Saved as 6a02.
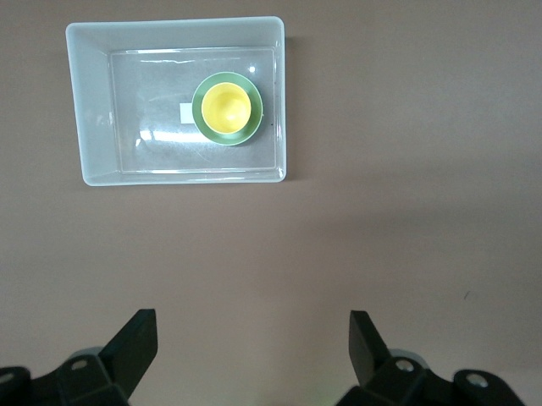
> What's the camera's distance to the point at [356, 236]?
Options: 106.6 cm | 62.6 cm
62.6 cm
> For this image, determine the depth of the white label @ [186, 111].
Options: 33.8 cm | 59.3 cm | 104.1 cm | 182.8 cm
59.3 cm
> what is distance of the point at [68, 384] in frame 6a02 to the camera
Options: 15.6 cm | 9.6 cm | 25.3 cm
9.6 cm
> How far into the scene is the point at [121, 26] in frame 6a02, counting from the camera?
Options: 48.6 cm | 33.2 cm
48.6 cm
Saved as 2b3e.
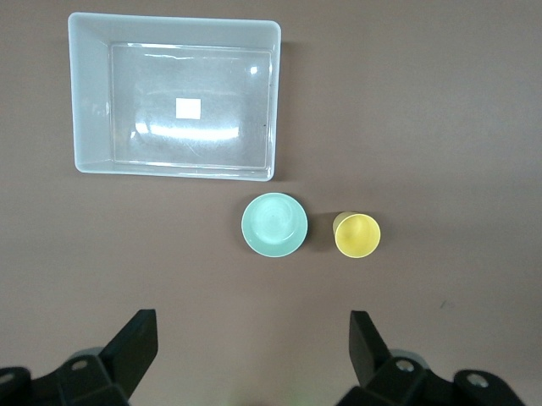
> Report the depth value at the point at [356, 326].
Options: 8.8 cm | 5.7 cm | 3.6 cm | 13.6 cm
13.6 cm
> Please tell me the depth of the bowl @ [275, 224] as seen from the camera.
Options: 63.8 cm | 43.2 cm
63.8 cm
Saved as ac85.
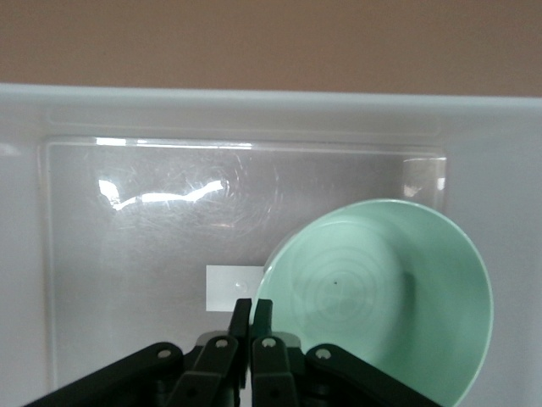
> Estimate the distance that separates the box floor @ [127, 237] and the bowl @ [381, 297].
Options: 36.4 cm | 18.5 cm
18.5 cm
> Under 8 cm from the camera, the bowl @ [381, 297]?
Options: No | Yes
No
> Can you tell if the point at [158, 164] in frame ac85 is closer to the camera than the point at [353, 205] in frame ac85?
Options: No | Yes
No
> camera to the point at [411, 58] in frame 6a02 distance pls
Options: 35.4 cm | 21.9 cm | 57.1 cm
57.1 cm
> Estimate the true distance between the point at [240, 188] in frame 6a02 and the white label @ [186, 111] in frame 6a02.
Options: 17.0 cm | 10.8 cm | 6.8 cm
17.0 cm
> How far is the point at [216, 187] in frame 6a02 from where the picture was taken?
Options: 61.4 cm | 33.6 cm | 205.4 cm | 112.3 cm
61.4 cm
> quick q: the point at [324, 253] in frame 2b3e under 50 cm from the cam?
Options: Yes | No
No
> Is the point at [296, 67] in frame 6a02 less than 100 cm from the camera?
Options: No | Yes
Yes
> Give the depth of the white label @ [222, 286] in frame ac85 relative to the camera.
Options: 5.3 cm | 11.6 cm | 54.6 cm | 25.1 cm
25.1 cm
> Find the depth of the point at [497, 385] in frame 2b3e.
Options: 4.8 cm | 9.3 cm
9.3 cm
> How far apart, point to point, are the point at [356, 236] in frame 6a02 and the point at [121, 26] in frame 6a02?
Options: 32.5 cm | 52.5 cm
52.5 cm
